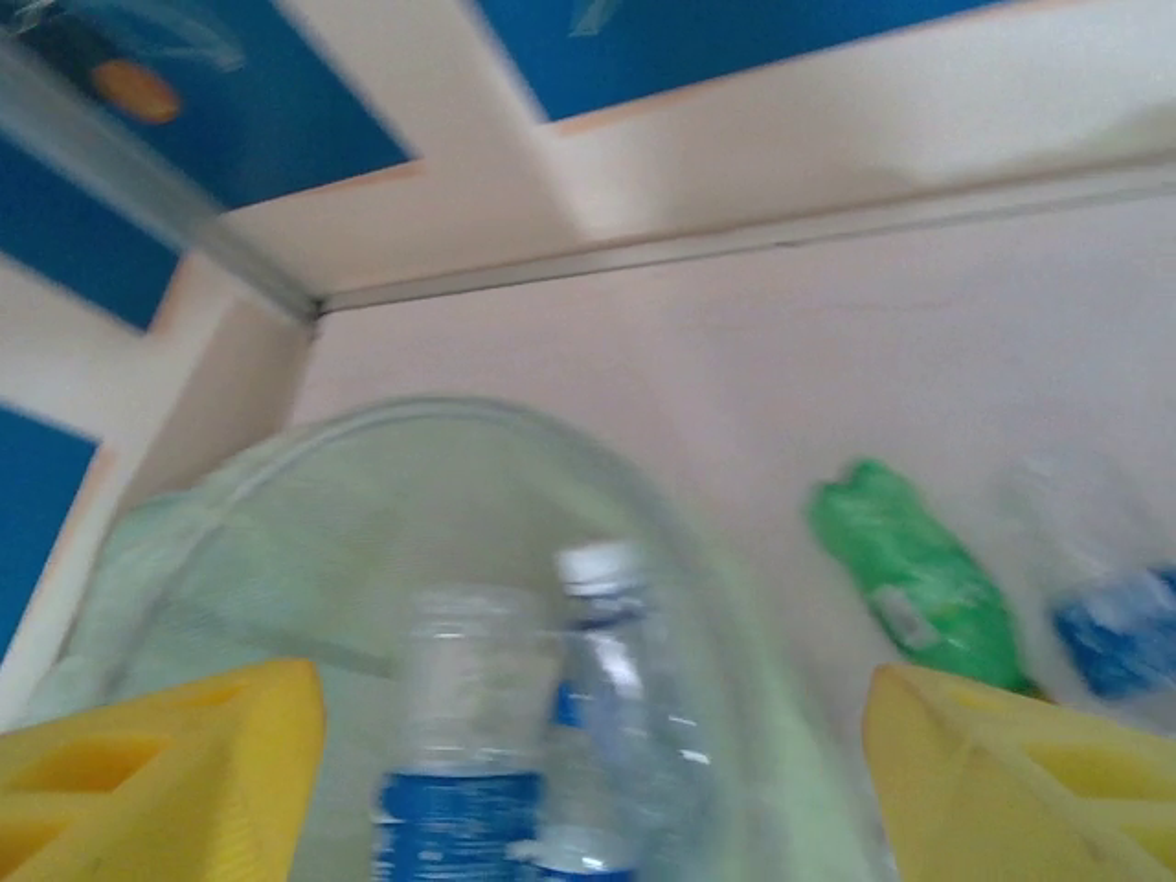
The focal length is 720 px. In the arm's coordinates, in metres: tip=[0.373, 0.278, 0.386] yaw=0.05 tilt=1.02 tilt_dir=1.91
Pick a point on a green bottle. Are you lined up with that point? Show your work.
Green bottle: pixel (919, 579)
Spot straight below the gripper: (755, 752)
Error right in the picture: about 0.042 m
Error up in the picture: about 0.097 m
Picture right, in the arm's axes = (cos(yaw), sin(yaw)) = (cos(0.05), sin(0.05)) = (0.999, 0.050)
Picture up, in the arm's axes = (-sin(yaw), cos(yaw)) = (-0.050, 0.999)
Move = error right * picture right + error up * picture up = 0.042 * (0.999, 0.050) + 0.097 * (-0.050, 0.999) = (0.037, 0.099) m
Target = tip + move = (0.373, 0.278) + (0.037, 0.099) = (0.410, 0.377) m
Length of the move = sqrt(0.037^2 + 0.099^2) = 0.106 m
Lined up (within 0.02 m)? 0.106 >= 0.02, so no
